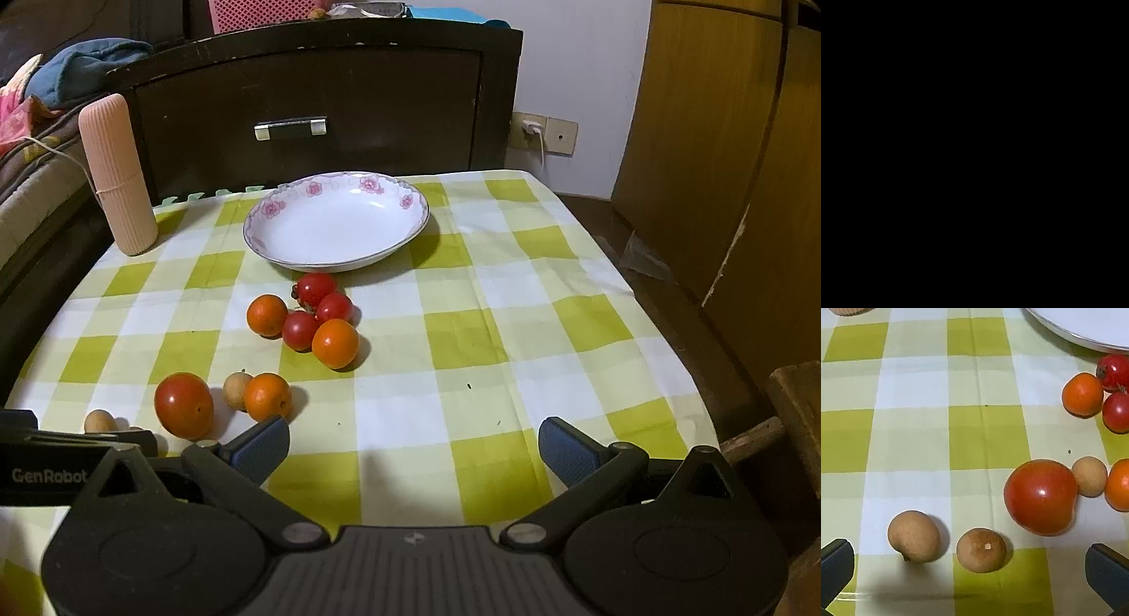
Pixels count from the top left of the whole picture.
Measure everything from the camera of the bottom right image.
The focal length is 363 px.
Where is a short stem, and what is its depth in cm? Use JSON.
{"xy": [906, 558], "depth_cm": 19.2}
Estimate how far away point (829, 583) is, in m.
0.110
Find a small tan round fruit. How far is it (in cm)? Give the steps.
Pixel: (1090, 476)
Edge pixels: (1085, 456), (1097, 496)
Apparent size = √((1097 − 1085)² + (496 − 456)²) = 42 px
True size ≈ 2.6 cm
Distance from the camera = focal length × true size ÷ apparent size = 363 × 2.6 ÷ 42 = 22.5 cm
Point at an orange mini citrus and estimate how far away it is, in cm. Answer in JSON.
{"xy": [1127, 485], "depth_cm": 20.3}
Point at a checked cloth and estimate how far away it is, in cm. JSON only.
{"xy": [896, 407], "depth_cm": 26.5}
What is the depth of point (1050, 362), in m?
0.296
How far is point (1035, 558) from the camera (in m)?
0.204
